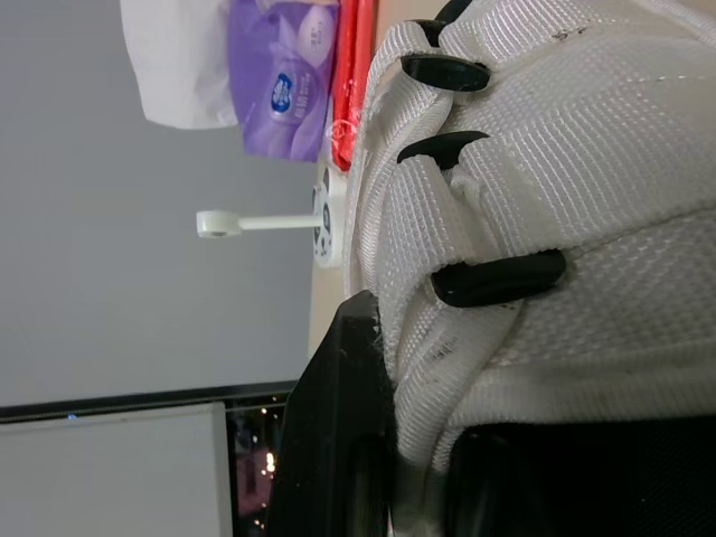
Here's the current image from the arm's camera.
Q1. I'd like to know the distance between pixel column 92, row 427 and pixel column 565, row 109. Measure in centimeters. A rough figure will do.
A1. Approx. 109 centimeters

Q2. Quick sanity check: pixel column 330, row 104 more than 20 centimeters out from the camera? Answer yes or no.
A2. Yes

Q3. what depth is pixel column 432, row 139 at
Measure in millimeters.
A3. Approx. 72 millimeters

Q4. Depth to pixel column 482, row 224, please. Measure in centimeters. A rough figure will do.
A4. Approx. 6 centimeters

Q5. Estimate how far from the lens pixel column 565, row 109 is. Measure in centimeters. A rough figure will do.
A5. Approx. 6 centimeters

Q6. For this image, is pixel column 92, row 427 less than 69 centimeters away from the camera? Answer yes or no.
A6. No

